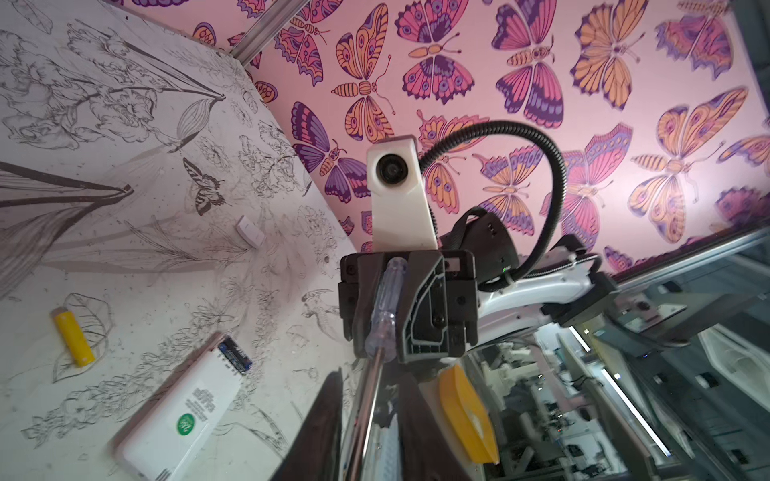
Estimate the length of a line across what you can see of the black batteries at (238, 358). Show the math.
Physical size ≈ 4.5 cm
Endpoints: (222, 340), (248, 370)
Size in the image = √((248 − 222)² + (370 − 340)²) = 40 px
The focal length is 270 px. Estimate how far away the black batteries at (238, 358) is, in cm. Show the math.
Depth = focal length × physical size / size in the image = 270 × 4.5 / 40 = 30.4 cm
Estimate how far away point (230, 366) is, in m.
0.302
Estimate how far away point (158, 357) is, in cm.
26.3
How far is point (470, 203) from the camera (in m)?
0.736
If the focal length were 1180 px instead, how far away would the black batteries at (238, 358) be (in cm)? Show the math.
Depth = focal length × physical size / size in the image = 1180 × 4.5 / 40 = 132.8 cm
